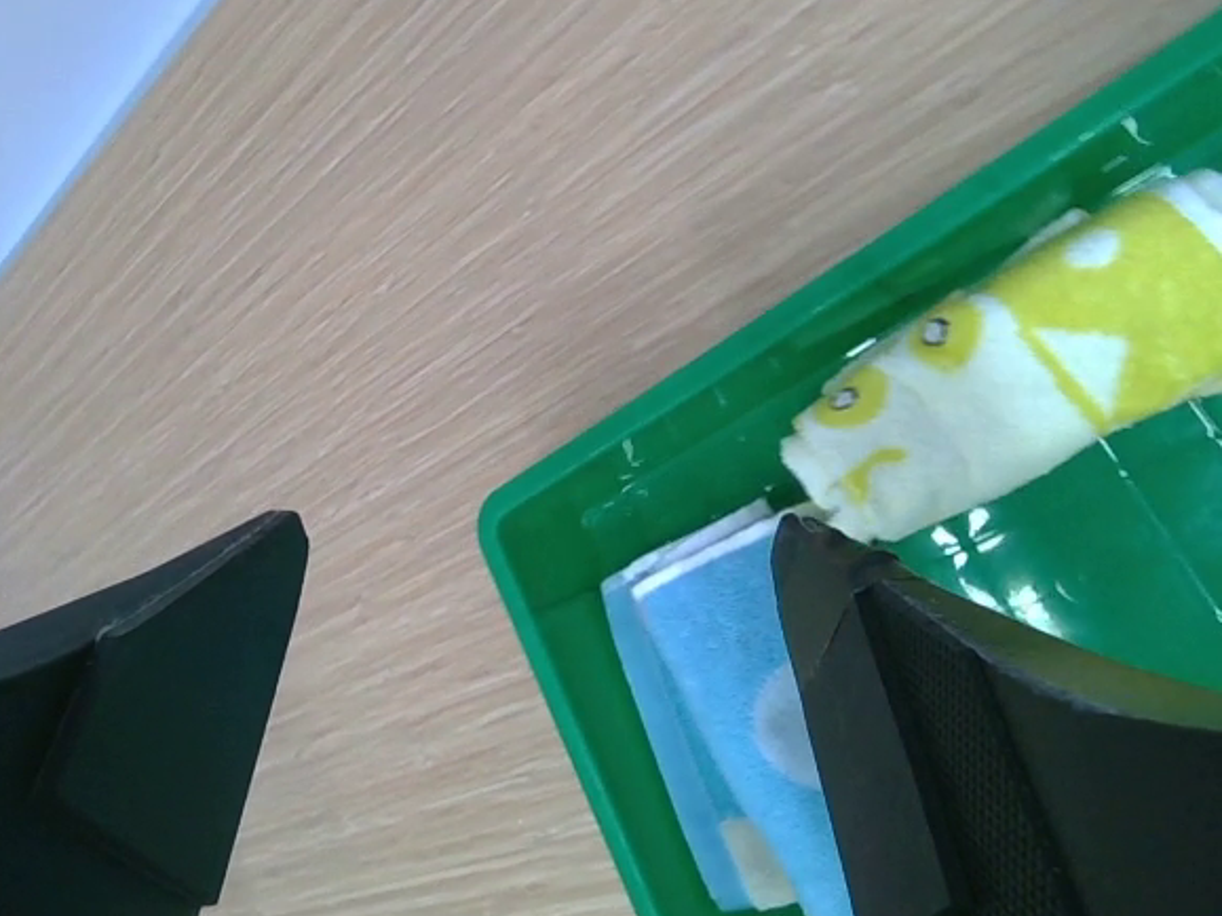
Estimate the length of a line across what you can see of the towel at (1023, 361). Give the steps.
True span ≈ 5.6 cm
Edges: (985, 283), (1070, 457)
Span in the image = √((1070 − 985)² + (457 − 283)²) = 194 px
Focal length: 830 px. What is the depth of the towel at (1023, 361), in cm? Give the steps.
Distance = focal length × true span / span in the image = 830 × 5.6 / 194 = 24.0 cm
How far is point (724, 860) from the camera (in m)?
0.307
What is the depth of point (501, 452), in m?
0.414
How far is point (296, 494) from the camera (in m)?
0.503
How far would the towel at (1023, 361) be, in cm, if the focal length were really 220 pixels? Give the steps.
Distance = focal length × true span / span in the image = 220 × 5.6 / 194 = 6.4 cm
